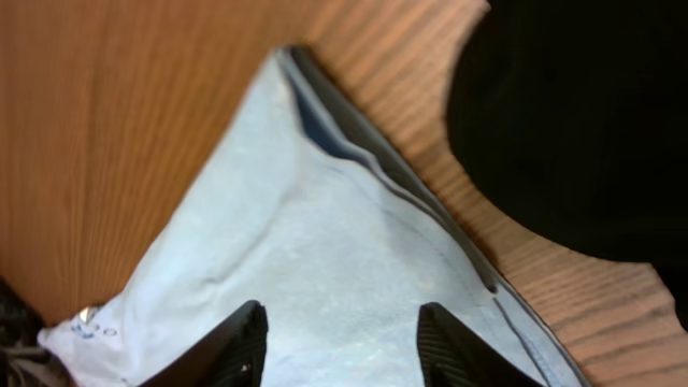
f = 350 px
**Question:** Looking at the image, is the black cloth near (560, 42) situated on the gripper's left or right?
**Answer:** right

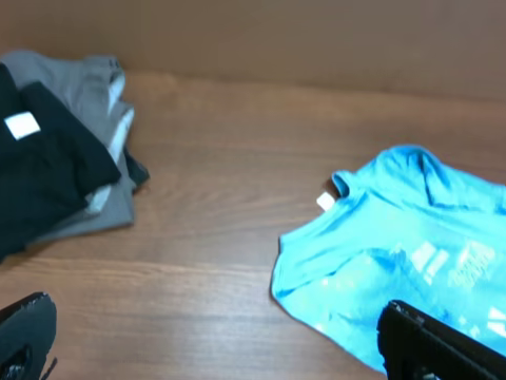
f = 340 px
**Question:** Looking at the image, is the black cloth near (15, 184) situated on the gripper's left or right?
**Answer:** left

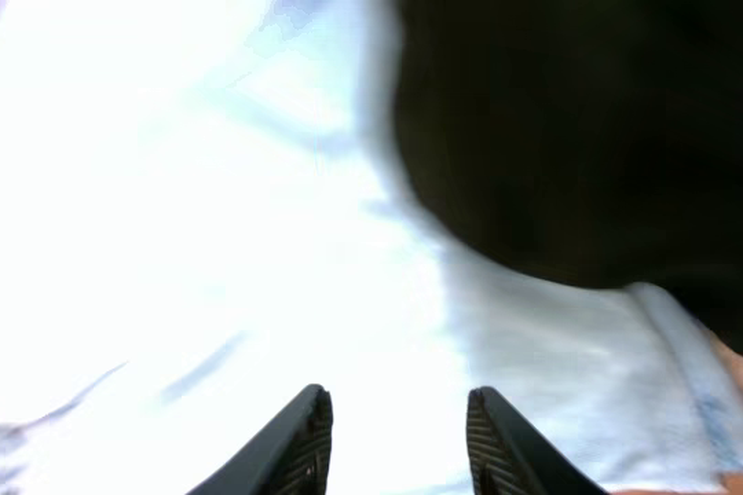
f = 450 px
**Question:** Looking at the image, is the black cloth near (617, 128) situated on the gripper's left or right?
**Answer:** right

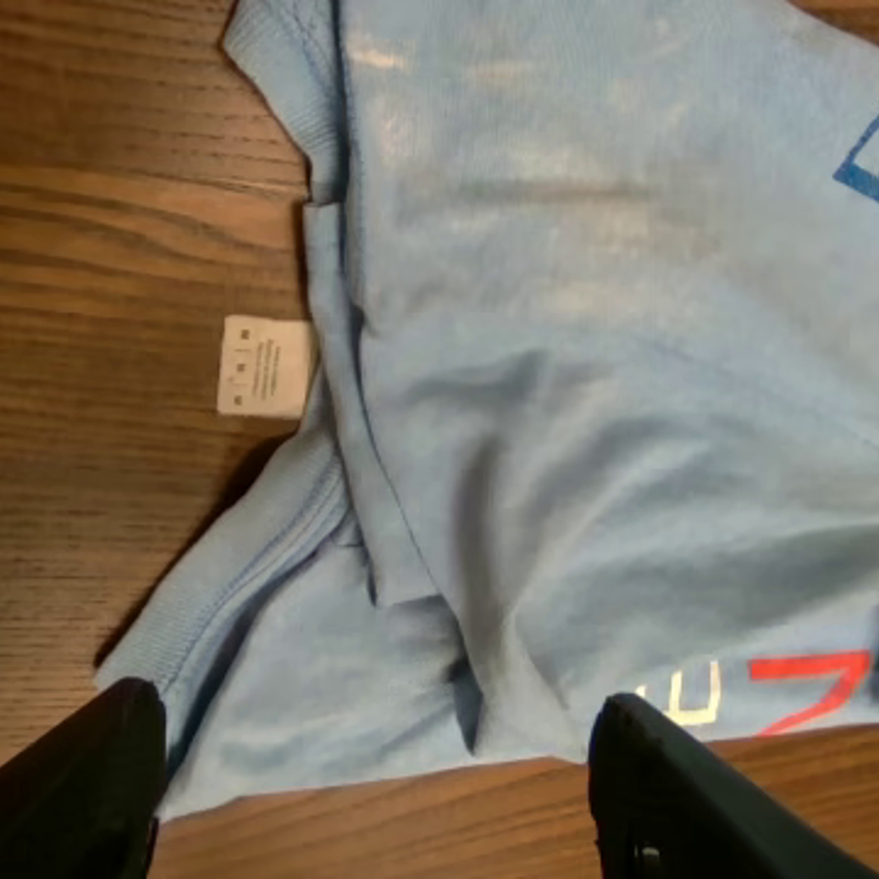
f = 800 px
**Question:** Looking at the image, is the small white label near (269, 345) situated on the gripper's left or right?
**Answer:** left

